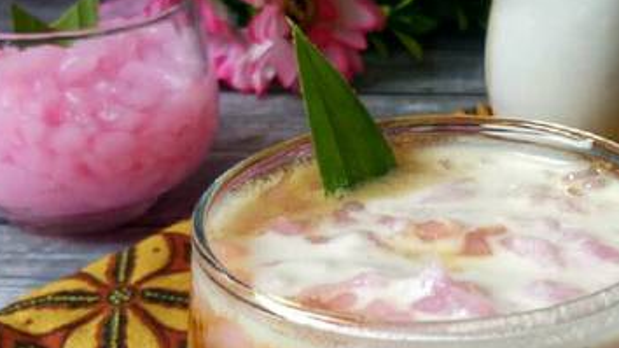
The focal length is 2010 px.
The camera sees the green pandan leaf garnish @ column 338, row 123 at a depth of 42.9 centimetres.
The range from the camera to the white ceramic pitcher is 63.8 centimetres.
For pixel column 322, row 90 versus pixel column 105, row 42, closer to the camera is pixel column 322, row 90.
